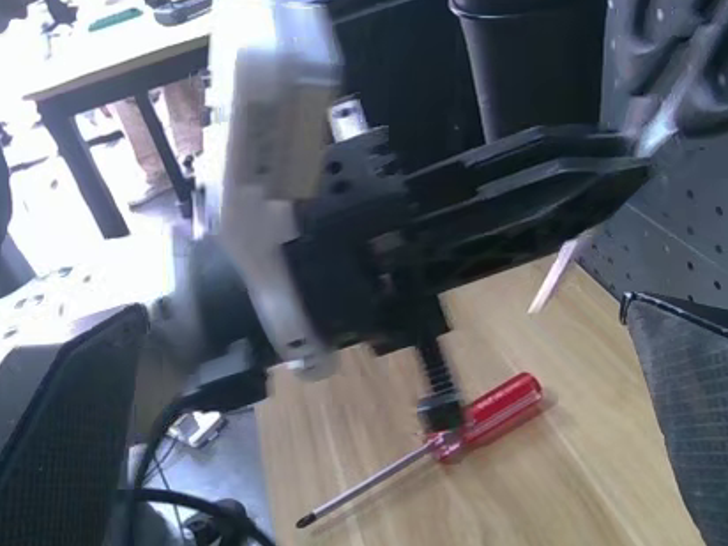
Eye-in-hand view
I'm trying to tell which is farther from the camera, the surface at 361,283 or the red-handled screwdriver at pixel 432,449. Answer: The red-handled screwdriver at pixel 432,449.
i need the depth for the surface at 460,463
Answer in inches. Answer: Around 17.3 in.
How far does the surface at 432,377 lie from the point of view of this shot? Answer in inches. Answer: Around 8.6 in.
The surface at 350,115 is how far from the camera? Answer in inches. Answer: Around 8.4 in.
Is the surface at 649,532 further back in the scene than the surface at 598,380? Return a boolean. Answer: False
